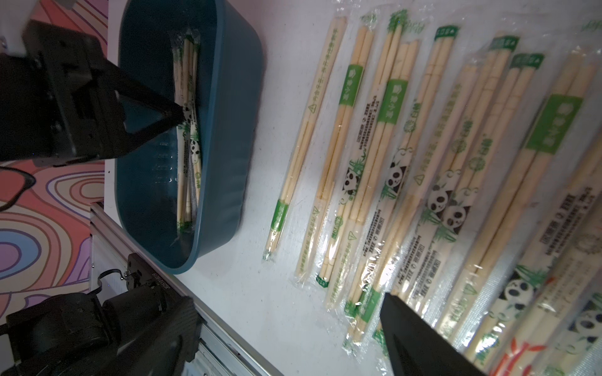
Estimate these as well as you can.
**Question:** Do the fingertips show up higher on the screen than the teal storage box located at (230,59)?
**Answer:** No.

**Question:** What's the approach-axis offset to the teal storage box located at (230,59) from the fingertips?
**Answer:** Close to 4.8 inches.

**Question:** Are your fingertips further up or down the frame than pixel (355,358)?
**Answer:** In the frame, the fingertips appear further up.

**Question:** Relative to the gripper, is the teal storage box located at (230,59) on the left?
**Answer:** Yes.

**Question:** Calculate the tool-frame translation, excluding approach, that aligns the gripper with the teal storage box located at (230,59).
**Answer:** You'd move 1.9 inches left and 3.9 inches up.

